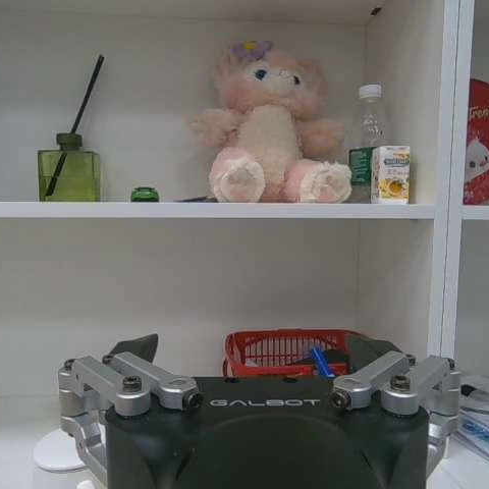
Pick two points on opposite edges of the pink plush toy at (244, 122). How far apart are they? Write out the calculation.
Actual size ≈ 22.7 cm
Edges: (192, 122), (336, 122)
Apparent size = 336 - 192 = 144 px
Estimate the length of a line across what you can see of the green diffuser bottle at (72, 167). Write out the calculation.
Actual size ≈ 9.8 cm
Edges: (38, 167), (99, 167)
Apparent size = 99 - 38 = 61 px
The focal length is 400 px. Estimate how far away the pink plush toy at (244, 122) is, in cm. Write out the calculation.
Depth = focal length × actual size / apparent size = 400 × 22.7 / 144 = 63.1 cm
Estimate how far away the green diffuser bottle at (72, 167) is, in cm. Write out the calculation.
Depth = focal length × actual size / apparent size = 400 × 9.8 / 61 = 64.3 cm
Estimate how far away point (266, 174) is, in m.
0.588
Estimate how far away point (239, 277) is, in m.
0.739
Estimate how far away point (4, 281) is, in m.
0.704
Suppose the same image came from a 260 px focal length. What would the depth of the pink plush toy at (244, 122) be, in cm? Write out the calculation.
Depth = focal length × actual size / apparent size = 260 × 22.7 / 144 = 41.0 cm
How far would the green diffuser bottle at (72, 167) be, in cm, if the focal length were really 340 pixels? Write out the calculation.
Depth = focal length × actual size / apparent size = 340 × 9.8 / 61 = 54.6 cm
